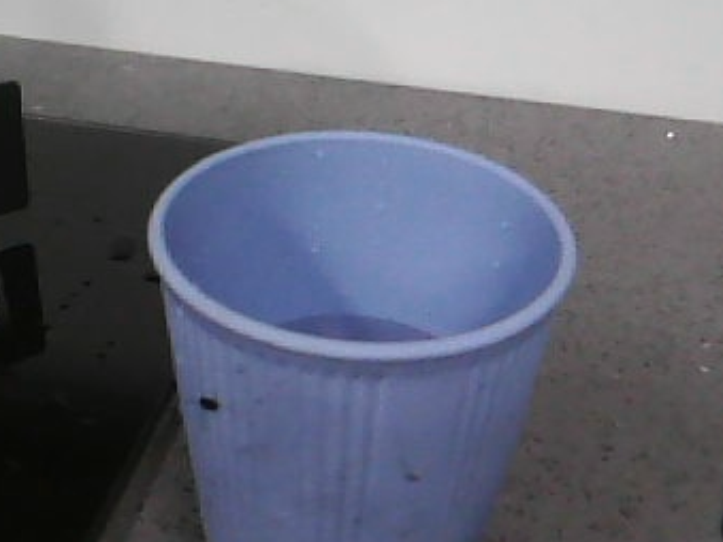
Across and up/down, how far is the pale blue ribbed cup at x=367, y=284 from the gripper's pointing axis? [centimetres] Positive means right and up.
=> (+0.5, -3.7)
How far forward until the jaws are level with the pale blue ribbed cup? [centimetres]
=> 13.0
